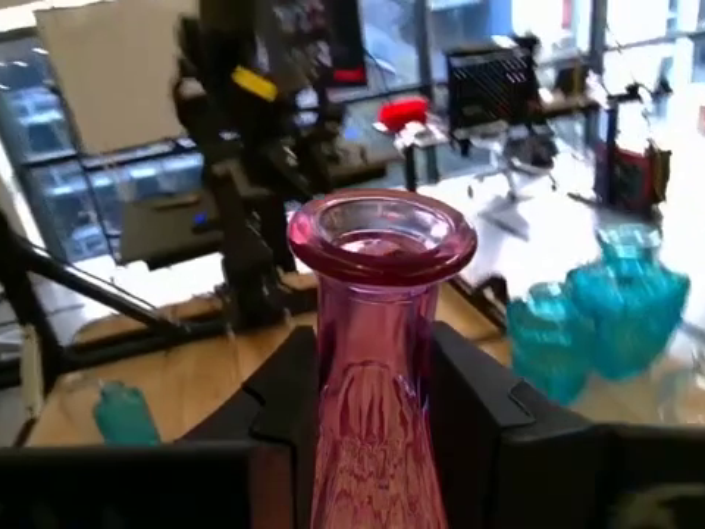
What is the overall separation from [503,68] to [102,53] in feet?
7.738

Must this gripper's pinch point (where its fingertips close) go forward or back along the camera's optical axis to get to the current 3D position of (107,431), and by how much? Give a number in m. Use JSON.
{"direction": "forward", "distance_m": 0.450}

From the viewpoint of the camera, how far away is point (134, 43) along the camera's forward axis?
283.8 cm

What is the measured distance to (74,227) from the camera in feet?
10.941

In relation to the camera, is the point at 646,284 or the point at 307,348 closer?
the point at 307,348

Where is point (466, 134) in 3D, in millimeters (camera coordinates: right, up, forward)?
(576, 664, 2469)

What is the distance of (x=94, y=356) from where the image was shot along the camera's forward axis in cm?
81.4

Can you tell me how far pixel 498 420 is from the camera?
0.066 meters

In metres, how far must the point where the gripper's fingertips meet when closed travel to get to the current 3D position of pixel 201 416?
0.624

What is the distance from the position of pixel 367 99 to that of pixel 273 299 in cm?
331.8

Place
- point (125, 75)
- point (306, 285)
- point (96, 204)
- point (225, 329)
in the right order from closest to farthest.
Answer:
point (225, 329), point (306, 285), point (125, 75), point (96, 204)

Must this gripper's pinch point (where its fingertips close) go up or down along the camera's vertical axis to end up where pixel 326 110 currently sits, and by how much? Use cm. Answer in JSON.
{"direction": "up", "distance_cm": 18.9}

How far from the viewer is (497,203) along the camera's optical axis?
147.66 inches

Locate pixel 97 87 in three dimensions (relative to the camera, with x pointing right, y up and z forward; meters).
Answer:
(-1.619, 1.124, 2.902)

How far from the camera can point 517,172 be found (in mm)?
3900

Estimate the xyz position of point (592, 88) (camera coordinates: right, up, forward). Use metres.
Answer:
(1.389, 1.020, 2.839)

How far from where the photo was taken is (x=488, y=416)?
0.067 m

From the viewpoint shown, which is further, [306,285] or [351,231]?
[306,285]

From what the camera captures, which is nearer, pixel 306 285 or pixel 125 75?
pixel 306 285

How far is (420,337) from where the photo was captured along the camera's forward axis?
95mm

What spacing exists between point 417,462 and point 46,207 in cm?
388.7

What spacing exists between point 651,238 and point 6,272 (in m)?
0.838

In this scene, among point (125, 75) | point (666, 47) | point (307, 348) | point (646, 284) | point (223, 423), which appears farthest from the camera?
point (666, 47)

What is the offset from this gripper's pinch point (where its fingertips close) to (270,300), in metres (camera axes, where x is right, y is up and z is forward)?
(-0.154, -0.048, 0.758)

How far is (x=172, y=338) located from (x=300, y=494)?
836mm

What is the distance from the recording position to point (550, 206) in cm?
355.5

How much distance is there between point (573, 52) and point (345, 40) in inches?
140.66
